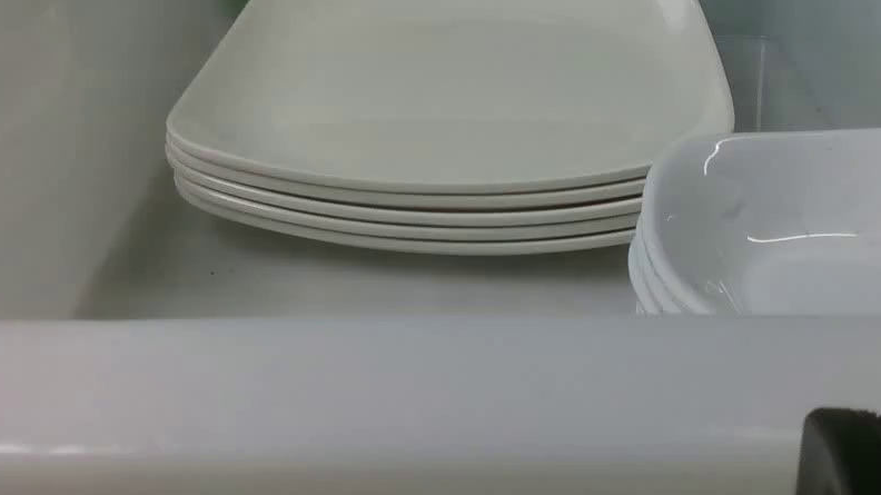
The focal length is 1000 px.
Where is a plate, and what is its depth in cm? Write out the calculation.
Pixel: (471, 82)
Opposite edges: (198, 76), (726, 80)
Apparent span = sqrt((726 - 198)^2 + (80 - 76)^2) = 528 px
Real span: about 23.6 cm
Depth = focal length * real span / apparent span = 1000 * 23.6 / 528 = 44.7 cm
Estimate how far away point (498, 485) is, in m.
0.143
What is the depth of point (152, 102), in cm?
47.9
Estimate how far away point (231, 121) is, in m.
0.436
